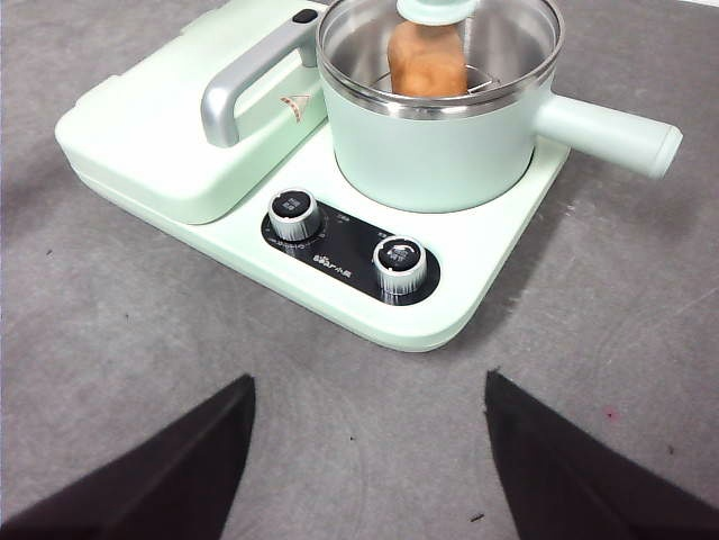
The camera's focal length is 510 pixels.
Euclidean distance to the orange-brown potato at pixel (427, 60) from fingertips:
10 in.
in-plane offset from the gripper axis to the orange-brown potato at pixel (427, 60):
Right 1 in / up 3 in.
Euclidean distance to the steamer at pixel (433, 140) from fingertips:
8 in.
